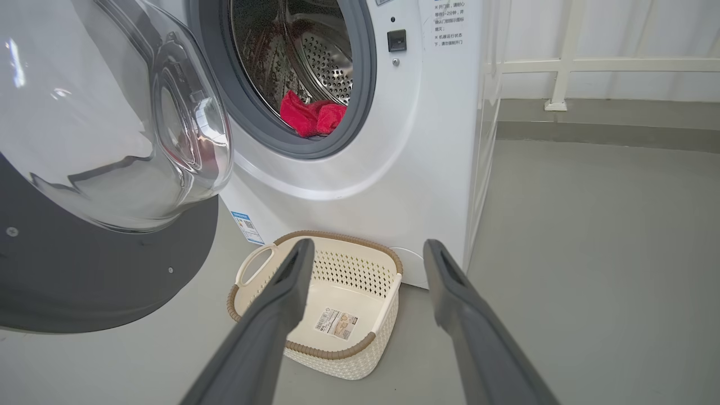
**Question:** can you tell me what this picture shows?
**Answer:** a gripper is reaching toward an open front-loading washing machine with red fabric inside and a basket below it.

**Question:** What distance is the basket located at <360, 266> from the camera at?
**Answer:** 55.0 cm.

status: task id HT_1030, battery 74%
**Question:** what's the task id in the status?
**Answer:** the task id is HT_1030.

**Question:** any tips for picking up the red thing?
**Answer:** pinch a loose fold of the cloth and pull it out slowly so it doesn't snag on the door opening.

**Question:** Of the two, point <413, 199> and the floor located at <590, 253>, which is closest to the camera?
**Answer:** Point <413, 199>.

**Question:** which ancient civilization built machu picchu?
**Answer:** the inca

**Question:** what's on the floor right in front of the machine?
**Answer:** a cream basket with a brown rim

